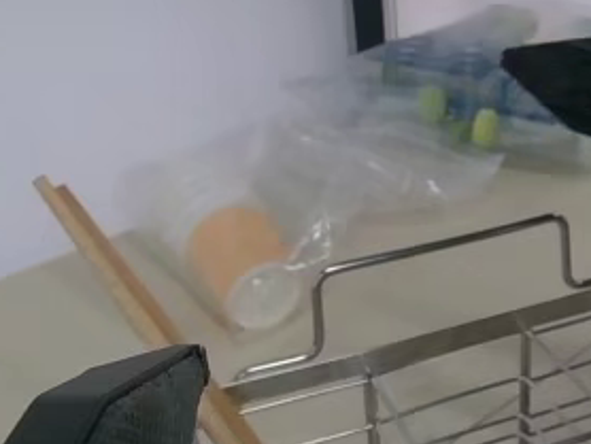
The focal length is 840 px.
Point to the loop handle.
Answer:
(436, 253)

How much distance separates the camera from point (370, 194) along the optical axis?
2.132ft

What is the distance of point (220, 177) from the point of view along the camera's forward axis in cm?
62.9

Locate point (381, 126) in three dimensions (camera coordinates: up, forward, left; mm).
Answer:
(81, 740, -75)

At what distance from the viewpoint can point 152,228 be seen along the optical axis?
0.640 meters

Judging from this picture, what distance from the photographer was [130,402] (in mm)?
81

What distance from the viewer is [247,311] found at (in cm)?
56.1

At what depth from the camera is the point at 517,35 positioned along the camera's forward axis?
2.652 feet

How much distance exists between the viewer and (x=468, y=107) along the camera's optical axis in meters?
0.754

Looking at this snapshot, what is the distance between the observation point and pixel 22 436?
0.240 feet

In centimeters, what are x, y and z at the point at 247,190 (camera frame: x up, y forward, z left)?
(2.1, 61.6, 3.3)
